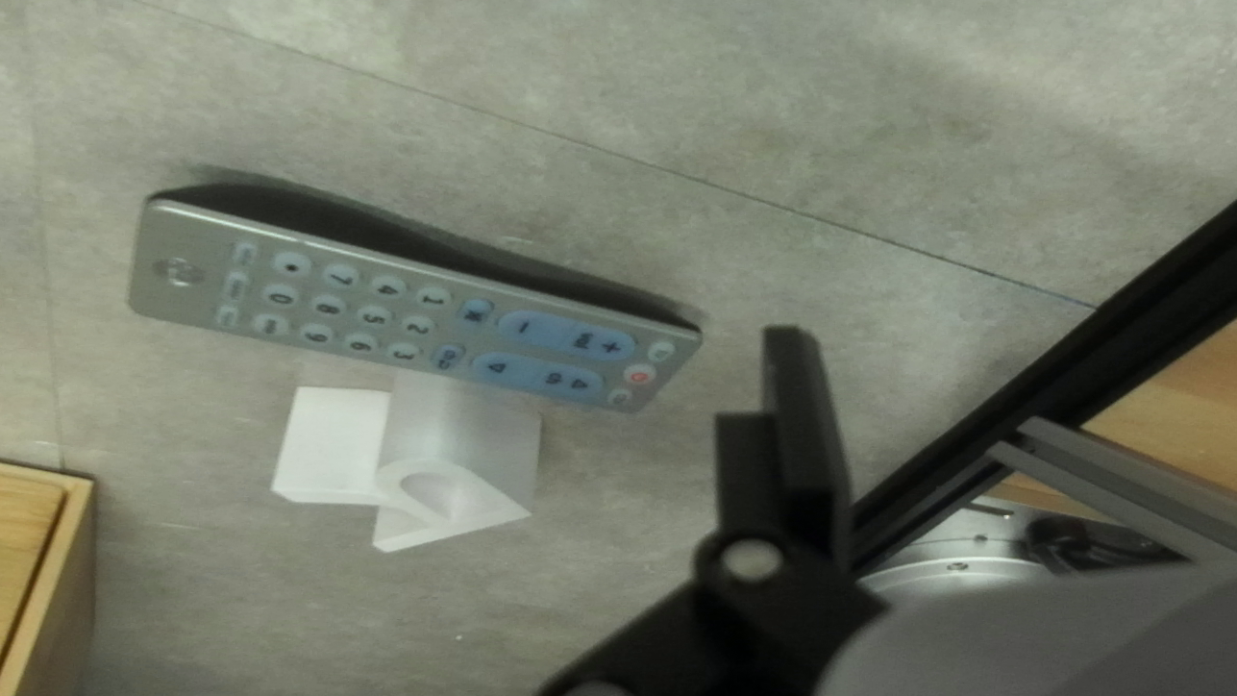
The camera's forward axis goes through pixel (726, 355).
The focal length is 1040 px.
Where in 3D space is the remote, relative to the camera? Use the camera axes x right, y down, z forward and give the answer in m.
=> (-0.115, -0.023, 0.265)
